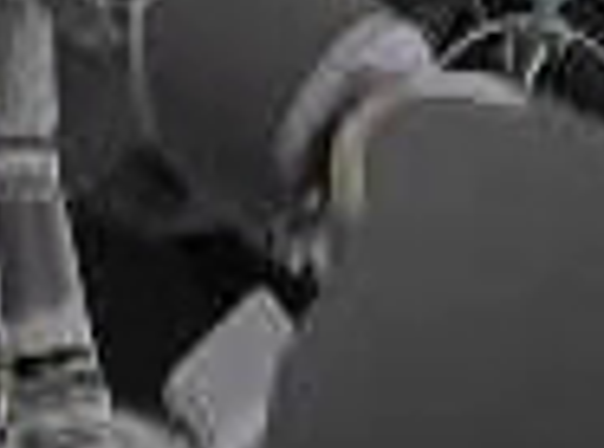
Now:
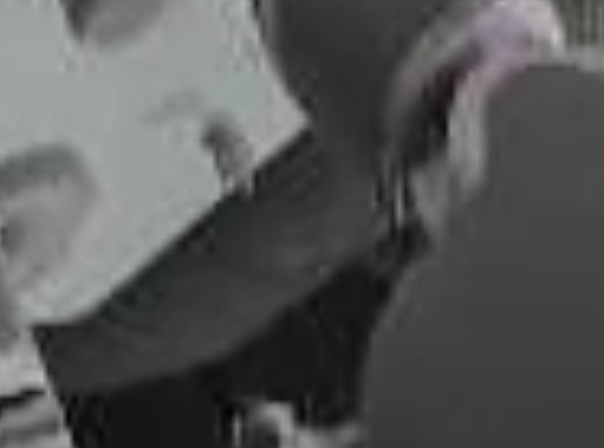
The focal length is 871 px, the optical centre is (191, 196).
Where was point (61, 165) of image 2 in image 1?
out of view
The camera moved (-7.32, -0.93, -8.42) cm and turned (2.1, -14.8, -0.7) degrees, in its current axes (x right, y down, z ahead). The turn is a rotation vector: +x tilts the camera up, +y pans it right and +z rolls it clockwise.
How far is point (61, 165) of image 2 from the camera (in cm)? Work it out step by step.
Match in image 1: out of view, so can't triangulate
Depth by eye ~ 27.1 cm
